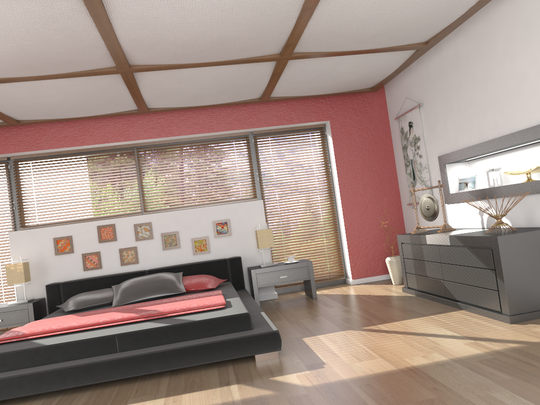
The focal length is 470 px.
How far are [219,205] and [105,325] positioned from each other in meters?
2.40

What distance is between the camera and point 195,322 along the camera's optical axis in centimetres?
323

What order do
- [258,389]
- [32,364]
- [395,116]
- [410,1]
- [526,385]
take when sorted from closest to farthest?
[526,385] < [258,389] < [32,364] < [410,1] < [395,116]

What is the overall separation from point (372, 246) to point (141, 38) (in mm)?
3825

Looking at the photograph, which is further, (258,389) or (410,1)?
(410,1)

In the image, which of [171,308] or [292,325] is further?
[292,325]

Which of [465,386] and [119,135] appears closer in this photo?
[465,386]

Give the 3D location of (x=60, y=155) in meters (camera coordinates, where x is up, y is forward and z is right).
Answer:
(0.56, 5.66, -2.54)

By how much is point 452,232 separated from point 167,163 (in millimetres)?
3442

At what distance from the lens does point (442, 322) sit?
138 inches

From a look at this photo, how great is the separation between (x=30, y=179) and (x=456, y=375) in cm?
514

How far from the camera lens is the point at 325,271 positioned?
6038 millimetres

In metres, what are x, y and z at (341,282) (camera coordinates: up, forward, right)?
(-1.04, 6.07, 0.93)

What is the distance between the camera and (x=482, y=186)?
15.5 ft

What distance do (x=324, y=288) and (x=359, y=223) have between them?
3.04 ft

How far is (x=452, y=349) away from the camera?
284 centimetres

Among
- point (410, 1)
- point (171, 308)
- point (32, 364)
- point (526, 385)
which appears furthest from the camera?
point (171, 308)

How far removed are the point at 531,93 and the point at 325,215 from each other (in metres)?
2.99

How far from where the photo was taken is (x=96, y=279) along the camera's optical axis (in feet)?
16.9

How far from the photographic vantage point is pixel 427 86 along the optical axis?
503cm

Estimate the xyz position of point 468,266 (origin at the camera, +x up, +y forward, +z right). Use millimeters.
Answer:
(-500, 3683, 1560)

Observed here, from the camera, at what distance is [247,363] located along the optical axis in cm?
315

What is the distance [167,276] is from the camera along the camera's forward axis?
4.79 metres
